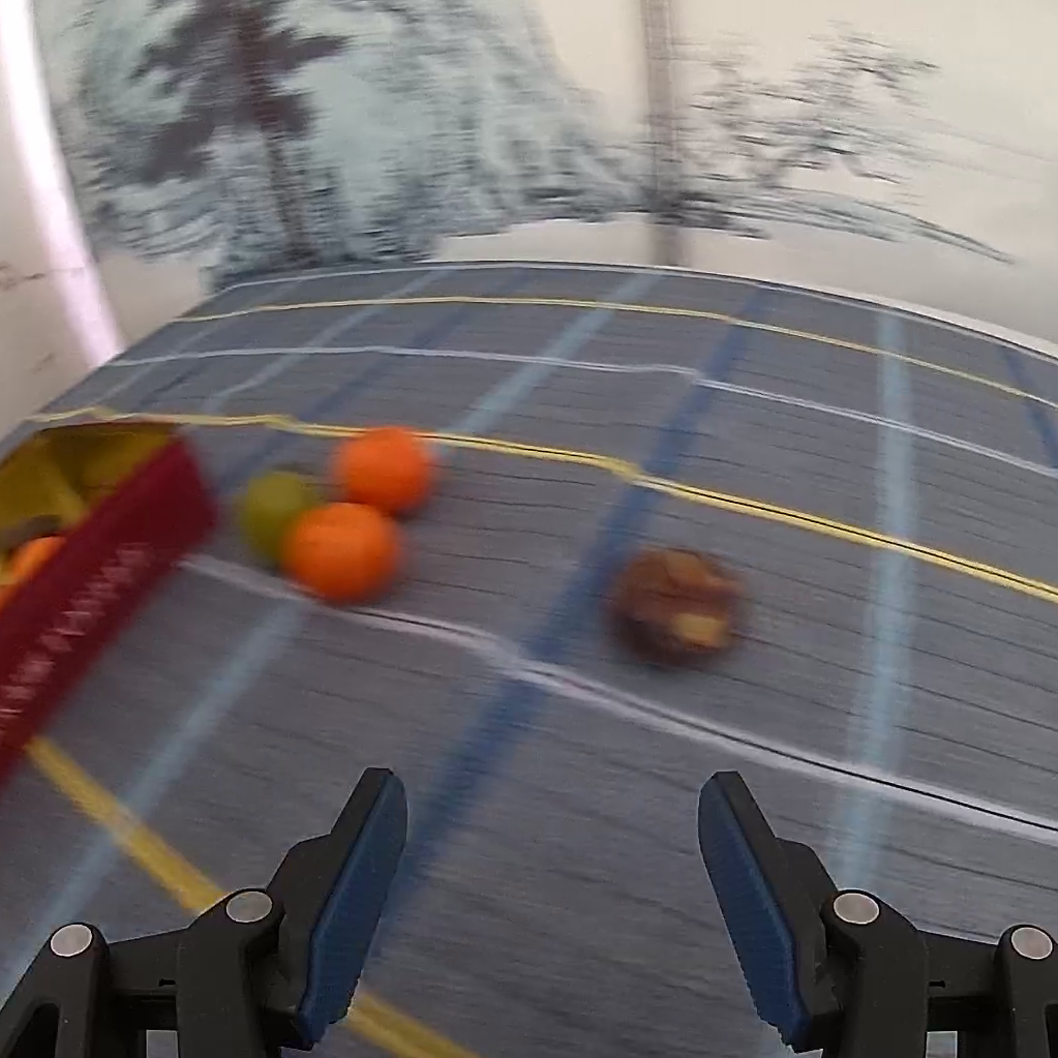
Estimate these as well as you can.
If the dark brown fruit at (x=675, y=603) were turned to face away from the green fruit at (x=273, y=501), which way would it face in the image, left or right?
Right.
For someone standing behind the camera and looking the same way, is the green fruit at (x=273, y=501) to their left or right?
Left.
